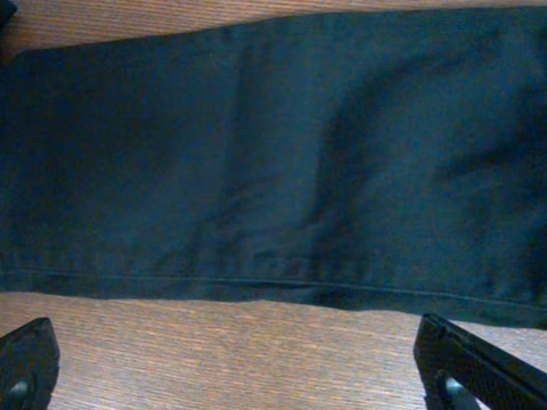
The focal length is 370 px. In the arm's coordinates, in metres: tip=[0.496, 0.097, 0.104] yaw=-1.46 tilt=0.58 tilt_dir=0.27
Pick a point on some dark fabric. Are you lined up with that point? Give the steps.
Dark fabric: pixel (327, 160)
Where the gripper would land: (257, 291)
Offset right in the image ≈ 0.037 m
Offset up in the image ≈ 0.070 m
Image right, in the arm's axes = (cos(yaw), sin(yaw)) = (cos(-1.46), sin(-1.46)) = (0.111, -0.994)
Image up, in the arm's axes = (-sin(yaw), cos(yaw)) = (0.994, 0.111)
Move = offset right × image right + offset up × image up = 0.037 × (0.111, -0.994) + 0.070 × (0.994, 0.111) = (0.074, -0.029) m
Target = tip + move = (0.496, 0.097) + (0.074, -0.029) = (0.570, 0.068) m
Distance to move = √(0.074² + (-0.029)²) = 0.079 m
Lined up (within 0.02 m)? 0.079 ≥ 0.02, so no
